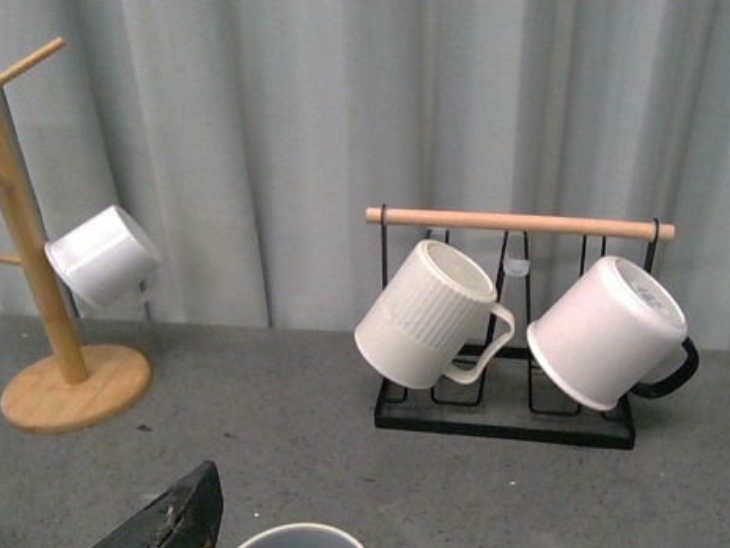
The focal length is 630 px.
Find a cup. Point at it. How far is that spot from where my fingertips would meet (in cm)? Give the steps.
Where the fingertips would meet: at (464, 479), depth: about 10.0 cm
Cup: at (439, 295), depth: about 46.4 cm
Ahead = object depth - fingertip depth = 46.4 - 10.0 = 36.4 cm
Right of the fingertips: about 1.0 cm
Down from the fingertips: about -5.4 cm
Total distance = sqrt(ahead^2 + right^2 + down^2) = sqrt(36.4^2 + 1.0^2 + (-5.4)^2) = 36.8 cm
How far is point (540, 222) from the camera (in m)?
0.501
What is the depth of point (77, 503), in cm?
47.7
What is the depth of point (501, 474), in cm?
50.3
